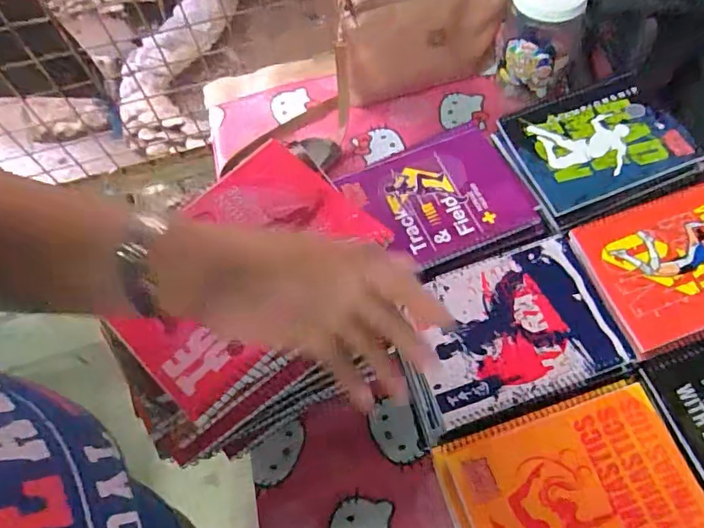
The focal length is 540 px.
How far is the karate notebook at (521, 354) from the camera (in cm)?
54.4
